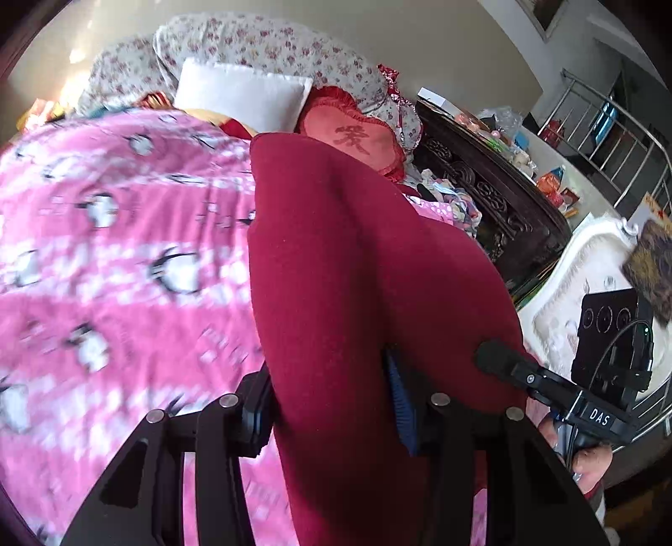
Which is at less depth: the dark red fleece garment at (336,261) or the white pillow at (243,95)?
The dark red fleece garment.
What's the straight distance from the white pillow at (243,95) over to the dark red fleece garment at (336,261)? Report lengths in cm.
71 centimetres.
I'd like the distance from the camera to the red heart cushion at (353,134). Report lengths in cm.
75 centimetres.
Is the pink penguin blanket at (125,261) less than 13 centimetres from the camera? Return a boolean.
False
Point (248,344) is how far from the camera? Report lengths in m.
0.22 metres.
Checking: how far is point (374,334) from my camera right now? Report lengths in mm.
109 millimetres.
